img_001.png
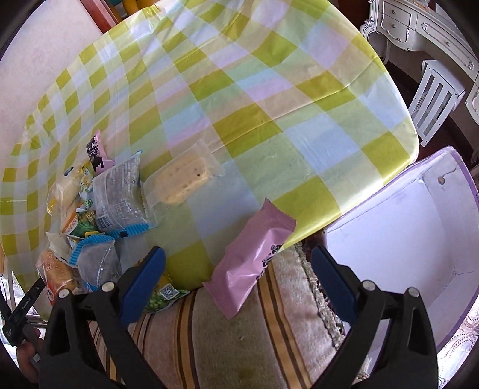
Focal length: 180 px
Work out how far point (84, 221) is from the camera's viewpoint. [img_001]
Approx. 144 mm
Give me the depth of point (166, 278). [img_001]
Approx. 136 mm
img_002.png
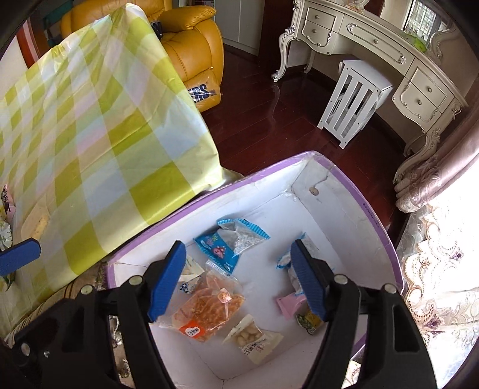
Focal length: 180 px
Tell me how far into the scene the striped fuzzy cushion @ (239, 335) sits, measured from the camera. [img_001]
Approx. 95 mm
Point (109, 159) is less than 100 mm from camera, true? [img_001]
No
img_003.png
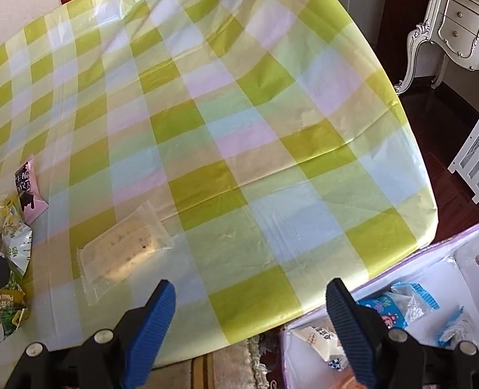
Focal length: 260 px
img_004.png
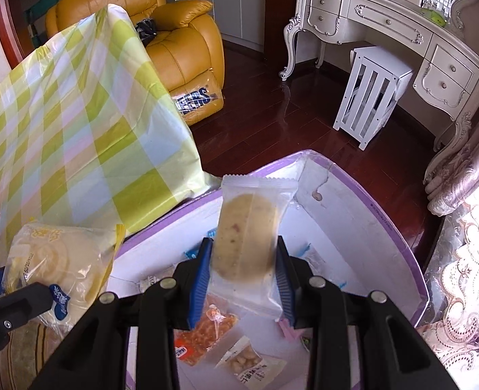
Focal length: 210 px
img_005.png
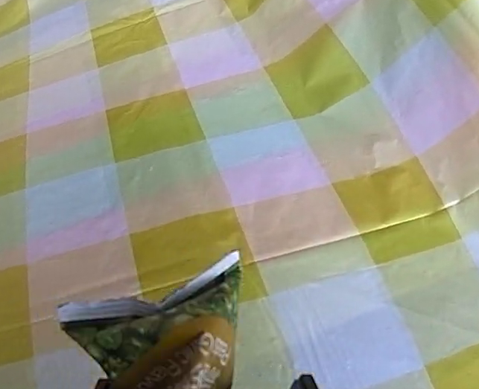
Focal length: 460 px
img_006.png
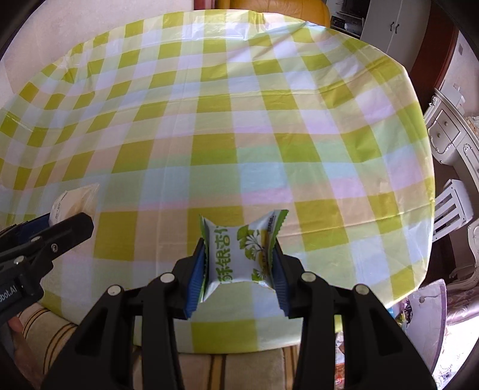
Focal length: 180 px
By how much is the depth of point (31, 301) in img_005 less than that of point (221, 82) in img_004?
820 mm
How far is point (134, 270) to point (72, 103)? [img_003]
Approx. 333 mm
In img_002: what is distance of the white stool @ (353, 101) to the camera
Approx. 723 mm
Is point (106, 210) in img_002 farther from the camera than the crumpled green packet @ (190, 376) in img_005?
Yes
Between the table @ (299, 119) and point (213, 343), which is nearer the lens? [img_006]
Point (213, 343)
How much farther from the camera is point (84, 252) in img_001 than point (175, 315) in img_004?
65 mm
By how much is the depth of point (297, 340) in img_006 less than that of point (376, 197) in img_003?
79 mm
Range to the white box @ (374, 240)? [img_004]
Approx. 214 mm
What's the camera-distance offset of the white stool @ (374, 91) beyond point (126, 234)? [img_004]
Approx. 533 mm
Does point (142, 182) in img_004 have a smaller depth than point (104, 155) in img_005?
Yes
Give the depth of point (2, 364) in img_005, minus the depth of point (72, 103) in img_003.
-170 mm
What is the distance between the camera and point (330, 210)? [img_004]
Approx. 272 mm
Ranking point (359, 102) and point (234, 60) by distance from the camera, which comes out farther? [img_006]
Point (234, 60)
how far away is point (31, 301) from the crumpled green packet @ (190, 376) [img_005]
Approx. 151 mm
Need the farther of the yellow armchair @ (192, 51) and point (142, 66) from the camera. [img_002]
The yellow armchair @ (192, 51)
